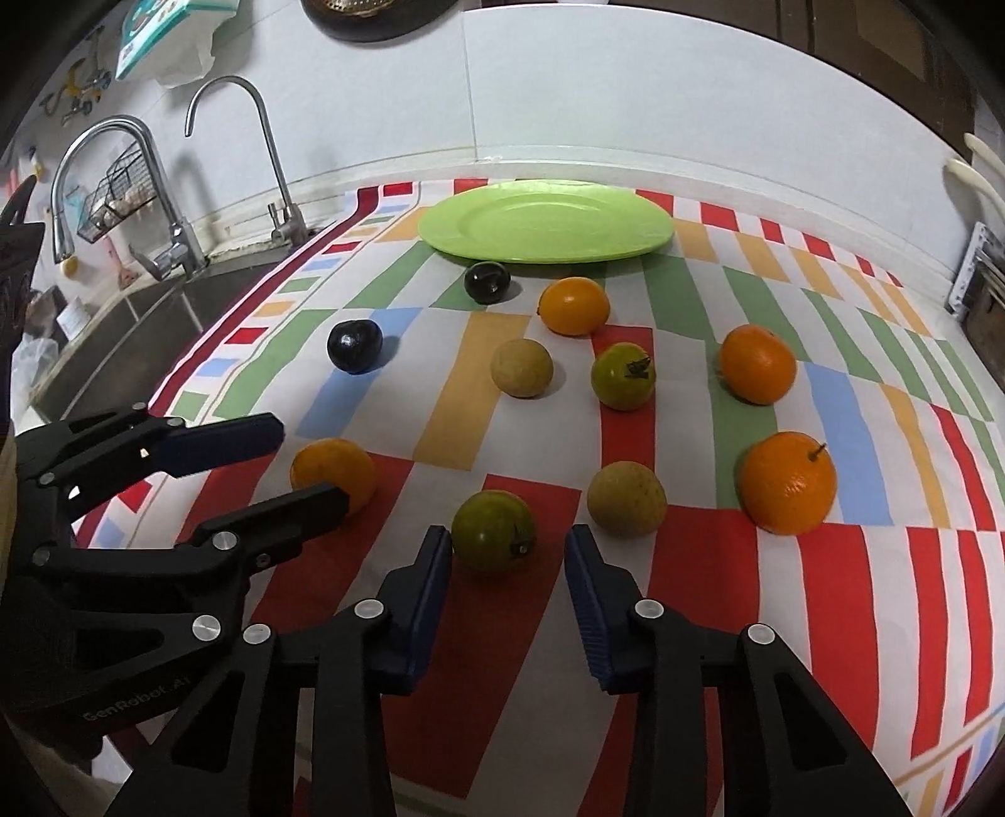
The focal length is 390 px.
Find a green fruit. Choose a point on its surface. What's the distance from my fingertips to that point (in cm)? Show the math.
Where the fingertips would meet: pixel (511, 539), depth ~ 12.9 cm
Green fruit: pixel (494, 531), depth ~ 11.2 cm
Ahead = object depth - fingertip depth = 11.2 - 12.9 = -1.7 cm
Right of the fingertips ~ -0.5 cm
Down from the fingertips ~ -0.7 cm
Straight-line distance = sqrt(ahead**2 + right**2 + down**2) = sqrt((-1.7)**2 + (-0.5)**2 + (-0.7)**2) = 1.9 cm
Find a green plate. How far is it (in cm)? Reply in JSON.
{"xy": [545, 220], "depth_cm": 31.1}
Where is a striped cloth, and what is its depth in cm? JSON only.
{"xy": [836, 403], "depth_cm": 16.1}
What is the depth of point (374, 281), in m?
0.268
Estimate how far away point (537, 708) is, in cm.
9.5
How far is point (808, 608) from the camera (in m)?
0.101
